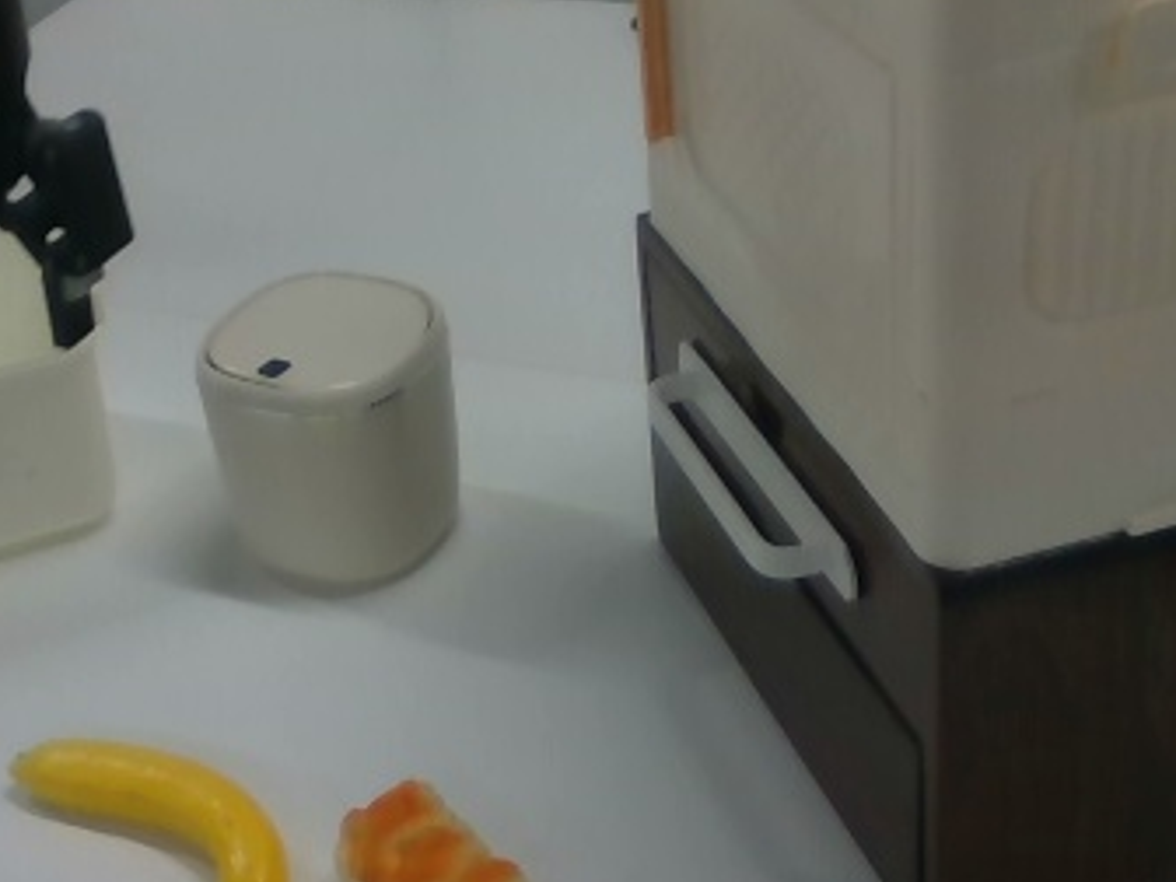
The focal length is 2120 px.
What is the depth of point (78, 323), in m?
0.879
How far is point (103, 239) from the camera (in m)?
0.852
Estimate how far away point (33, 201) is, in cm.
85.7
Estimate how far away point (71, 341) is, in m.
0.887
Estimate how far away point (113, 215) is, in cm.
85.4
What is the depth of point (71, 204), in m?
0.834
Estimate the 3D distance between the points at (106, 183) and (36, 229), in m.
0.035
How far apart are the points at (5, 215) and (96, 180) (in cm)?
4.1
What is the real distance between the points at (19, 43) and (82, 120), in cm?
3.9
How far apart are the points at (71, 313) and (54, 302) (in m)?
0.009
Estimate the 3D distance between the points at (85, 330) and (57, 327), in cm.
1.2
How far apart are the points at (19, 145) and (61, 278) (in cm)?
6.0
